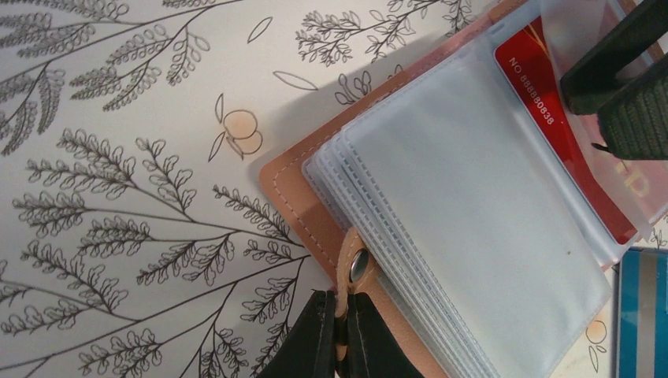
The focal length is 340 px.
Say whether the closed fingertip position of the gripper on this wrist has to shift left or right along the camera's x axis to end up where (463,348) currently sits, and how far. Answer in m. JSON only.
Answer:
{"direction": "right", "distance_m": 0.034}

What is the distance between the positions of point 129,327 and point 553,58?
0.524 feet

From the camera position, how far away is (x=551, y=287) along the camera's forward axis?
10.3 cm

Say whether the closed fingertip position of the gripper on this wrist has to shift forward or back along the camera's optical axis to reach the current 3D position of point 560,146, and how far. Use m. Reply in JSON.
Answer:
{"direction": "forward", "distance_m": 0.022}

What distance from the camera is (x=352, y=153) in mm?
87

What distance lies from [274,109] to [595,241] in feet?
0.38

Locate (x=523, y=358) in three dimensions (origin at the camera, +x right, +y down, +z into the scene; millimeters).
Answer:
(55, 50, 98)

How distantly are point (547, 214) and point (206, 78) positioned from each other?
111mm

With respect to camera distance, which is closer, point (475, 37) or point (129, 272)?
point (129, 272)

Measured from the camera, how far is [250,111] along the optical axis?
3.97 inches

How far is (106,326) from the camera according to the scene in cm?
8.9

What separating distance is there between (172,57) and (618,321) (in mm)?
183

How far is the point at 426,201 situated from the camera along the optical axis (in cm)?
9.3

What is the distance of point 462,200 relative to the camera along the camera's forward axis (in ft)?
0.32

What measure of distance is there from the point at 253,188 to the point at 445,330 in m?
0.07

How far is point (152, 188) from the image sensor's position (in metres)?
0.09

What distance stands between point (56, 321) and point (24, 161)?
0.04m

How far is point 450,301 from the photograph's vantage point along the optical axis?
93mm

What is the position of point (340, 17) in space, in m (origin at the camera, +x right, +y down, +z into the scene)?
(0.002, -0.055, 0.109)

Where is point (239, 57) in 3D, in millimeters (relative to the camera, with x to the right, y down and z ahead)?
(-28, -39, 101)

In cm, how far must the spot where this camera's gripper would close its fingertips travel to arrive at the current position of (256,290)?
2.5

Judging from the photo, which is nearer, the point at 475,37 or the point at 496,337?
the point at 496,337

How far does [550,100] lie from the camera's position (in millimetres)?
118

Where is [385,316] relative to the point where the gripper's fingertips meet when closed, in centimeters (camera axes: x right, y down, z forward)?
(1.3, 0.4, 0.6)
